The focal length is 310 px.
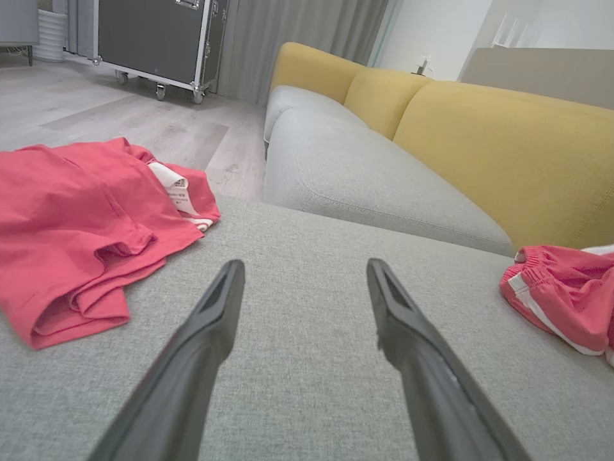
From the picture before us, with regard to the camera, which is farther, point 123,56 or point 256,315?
point 123,56

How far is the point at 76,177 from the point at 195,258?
103 millimetres

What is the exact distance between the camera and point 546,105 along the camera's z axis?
84.1cm

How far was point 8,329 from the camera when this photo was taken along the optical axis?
0.16 m

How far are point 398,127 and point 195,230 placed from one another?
1.54 m

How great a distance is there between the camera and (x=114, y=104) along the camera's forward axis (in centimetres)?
188.8

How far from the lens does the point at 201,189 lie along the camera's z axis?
30.4 cm

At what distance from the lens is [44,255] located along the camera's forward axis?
7.58 inches

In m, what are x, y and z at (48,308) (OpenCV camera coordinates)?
(-0.144, 0.043, 0.166)

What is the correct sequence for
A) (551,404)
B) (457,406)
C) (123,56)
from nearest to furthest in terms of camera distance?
(457,406), (551,404), (123,56)

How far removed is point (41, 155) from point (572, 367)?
0.47 meters

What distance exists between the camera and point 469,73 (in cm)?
166.2

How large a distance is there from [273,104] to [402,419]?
1.99 meters

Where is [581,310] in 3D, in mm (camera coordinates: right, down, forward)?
(255, 74, 280)

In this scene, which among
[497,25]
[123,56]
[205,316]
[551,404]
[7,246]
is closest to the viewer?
[205,316]

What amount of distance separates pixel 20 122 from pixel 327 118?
129.8 cm

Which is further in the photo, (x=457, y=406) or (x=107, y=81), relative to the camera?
(x=107, y=81)

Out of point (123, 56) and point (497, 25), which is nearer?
point (497, 25)

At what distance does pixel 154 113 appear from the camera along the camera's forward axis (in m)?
1.96

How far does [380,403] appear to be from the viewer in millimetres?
181

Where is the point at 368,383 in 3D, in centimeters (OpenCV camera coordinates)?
(3.8, 9.6, 19.1)

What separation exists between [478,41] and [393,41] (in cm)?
128.6

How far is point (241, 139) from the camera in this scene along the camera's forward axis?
201.1cm
